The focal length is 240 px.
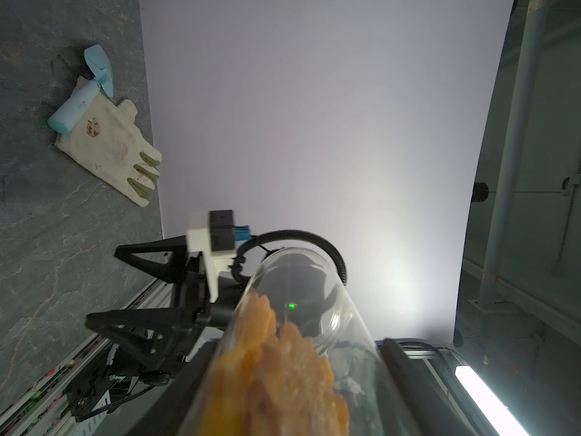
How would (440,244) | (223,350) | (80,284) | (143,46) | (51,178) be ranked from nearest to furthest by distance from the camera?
(223,350)
(51,178)
(80,284)
(143,46)
(440,244)

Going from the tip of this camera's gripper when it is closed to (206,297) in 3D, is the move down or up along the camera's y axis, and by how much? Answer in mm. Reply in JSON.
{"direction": "down", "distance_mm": 23}

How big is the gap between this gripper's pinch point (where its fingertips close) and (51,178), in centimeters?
44.4

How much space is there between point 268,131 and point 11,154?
499mm

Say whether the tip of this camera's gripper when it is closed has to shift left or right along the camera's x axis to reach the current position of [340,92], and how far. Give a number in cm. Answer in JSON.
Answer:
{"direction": "right", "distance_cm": 13.6}

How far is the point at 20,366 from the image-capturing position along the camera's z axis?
31.9 cm

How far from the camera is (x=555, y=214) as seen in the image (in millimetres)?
2084

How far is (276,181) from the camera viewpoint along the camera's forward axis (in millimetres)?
720

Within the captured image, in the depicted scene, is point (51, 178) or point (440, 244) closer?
point (51, 178)

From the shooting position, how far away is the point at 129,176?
0.512 metres

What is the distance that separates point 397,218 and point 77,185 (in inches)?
30.08

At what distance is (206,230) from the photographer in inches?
7.84

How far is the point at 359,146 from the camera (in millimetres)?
701

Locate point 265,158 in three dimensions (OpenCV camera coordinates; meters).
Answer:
(-0.070, -0.159, 0.703)

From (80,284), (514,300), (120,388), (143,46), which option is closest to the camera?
(80,284)

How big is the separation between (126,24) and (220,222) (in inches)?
22.10

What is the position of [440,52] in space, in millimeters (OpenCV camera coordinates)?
(402, -415, 645)

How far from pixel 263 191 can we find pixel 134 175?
0.325m

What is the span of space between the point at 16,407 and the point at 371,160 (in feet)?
2.633

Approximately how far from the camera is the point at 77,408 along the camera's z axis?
39.5 centimetres

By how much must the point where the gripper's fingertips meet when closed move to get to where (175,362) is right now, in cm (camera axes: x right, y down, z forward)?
(-10.4, 7.2, 12.6)

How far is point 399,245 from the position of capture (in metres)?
0.774

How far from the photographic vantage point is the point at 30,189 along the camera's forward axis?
32.7cm

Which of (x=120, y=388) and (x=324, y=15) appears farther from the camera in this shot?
(x=324, y=15)

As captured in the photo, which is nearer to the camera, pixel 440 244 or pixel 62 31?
pixel 62 31

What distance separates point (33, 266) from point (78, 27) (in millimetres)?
355

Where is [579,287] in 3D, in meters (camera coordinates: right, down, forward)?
(2.284, 0.515, 1.909)
